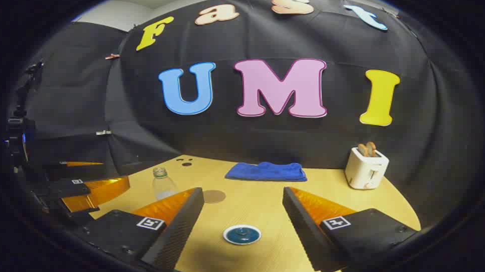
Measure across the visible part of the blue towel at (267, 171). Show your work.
True size ≈ 33.3 cm
Edges: (229, 170), (303, 172)
Size in pixels = sqrt((303 - 229)^2 + (172 - 170)^2) = 74 px
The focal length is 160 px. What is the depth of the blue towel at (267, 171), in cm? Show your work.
Distance from the camera = focal length * true size / size in pixels = 160 * 33.3 / 74 = 72.0 cm
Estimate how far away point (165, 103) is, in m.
0.786
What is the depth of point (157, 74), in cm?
75.9
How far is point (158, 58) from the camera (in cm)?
73.3
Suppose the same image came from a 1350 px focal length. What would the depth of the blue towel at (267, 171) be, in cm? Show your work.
Distance from the camera = focal length * true size / size in pixels = 1350 * 33.3 / 74 = 607.5 cm
